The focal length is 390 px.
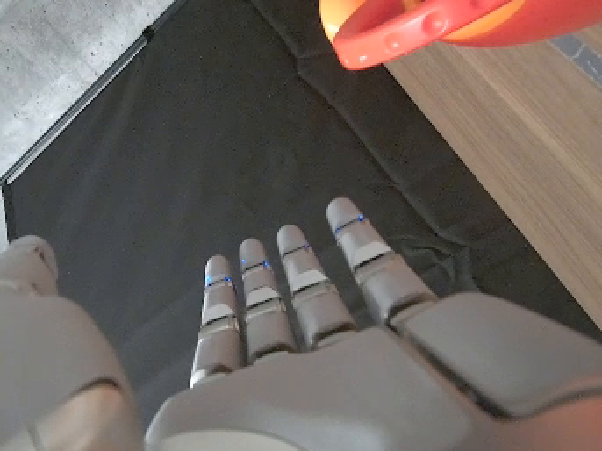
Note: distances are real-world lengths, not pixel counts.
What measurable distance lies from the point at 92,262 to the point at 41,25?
518mm

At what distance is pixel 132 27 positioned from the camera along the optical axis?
0.93 meters

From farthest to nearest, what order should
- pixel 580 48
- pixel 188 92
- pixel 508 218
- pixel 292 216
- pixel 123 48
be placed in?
pixel 123 48, pixel 188 92, pixel 292 216, pixel 508 218, pixel 580 48

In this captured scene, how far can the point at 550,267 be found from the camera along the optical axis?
52.5 cm

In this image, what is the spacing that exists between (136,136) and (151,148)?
6.7 cm

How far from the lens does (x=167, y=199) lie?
0.74m

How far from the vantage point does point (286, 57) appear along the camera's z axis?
2.490ft

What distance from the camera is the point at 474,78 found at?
1.482 feet

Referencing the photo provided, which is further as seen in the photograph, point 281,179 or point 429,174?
point 281,179

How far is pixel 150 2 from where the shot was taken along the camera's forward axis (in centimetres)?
91.4

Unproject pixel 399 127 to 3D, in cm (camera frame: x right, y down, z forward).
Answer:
(13.7, -13.2, 63.9)

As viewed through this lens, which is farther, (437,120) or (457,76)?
(437,120)

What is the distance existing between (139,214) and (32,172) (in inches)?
17.13

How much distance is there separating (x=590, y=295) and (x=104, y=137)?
0.89 meters

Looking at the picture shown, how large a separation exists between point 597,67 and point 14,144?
118.2cm

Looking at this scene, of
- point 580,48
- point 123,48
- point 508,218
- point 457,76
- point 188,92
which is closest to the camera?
point 580,48

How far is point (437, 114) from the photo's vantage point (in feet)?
1.92

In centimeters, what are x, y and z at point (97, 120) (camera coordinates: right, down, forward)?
(-49.9, -24.0, 89.3)

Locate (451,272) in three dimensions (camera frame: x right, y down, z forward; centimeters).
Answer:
(18.3, 5.8, 54.6)

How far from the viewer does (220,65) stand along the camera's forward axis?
0.81m

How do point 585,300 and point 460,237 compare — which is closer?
point 585,300

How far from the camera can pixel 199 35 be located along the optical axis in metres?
0.86

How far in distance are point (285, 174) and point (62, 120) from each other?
2.242ft
